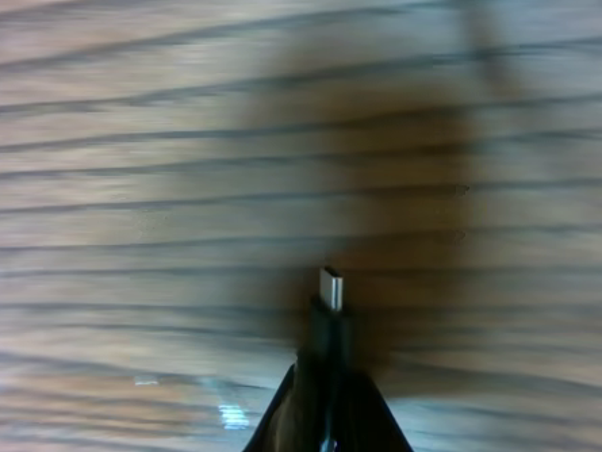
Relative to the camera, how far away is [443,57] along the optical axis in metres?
0.080

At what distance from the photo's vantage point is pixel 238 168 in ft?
0.302

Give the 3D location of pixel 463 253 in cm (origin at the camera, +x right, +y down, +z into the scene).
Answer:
(3.3, 0.6, 8.7)

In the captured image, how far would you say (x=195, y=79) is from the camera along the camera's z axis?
90mm

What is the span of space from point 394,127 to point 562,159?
33mm

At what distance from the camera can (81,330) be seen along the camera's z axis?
109 millimetres

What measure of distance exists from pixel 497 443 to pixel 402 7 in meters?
0.094

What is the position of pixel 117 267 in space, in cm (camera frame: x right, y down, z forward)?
(-4.1, 0.9, 10.3)

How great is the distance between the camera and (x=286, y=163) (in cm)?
9.0

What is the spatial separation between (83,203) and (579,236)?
10.5cm

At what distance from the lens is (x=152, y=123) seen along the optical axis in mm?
94

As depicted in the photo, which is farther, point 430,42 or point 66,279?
point 66,279

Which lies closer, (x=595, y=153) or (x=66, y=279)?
(x=595, y=153)

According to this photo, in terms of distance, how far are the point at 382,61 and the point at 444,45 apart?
0.012m

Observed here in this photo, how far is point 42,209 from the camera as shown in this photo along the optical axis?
0.103 metres

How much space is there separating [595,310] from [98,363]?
4.45 inches

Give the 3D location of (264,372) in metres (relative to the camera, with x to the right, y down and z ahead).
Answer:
(-0.008, 0.034, 0.102)

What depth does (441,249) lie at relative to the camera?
0.287 ft

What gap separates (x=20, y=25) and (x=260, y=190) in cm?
5.9

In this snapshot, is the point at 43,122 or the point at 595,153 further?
the point at 43,122

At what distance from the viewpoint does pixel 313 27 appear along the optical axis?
83 mm
